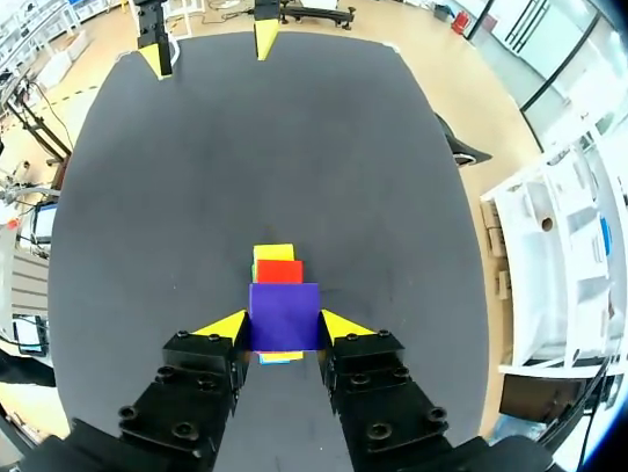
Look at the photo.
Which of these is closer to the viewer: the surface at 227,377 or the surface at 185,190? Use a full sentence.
Comparing how far the surface at 227,377 and the surface at 185,190 are from the camera, the nearer is the surface at 227,377.
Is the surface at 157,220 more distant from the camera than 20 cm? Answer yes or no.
Yes
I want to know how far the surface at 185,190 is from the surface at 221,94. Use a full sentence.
Between the surface at 185,190 and the surface at 221,94, the distance is 17.8 cm.
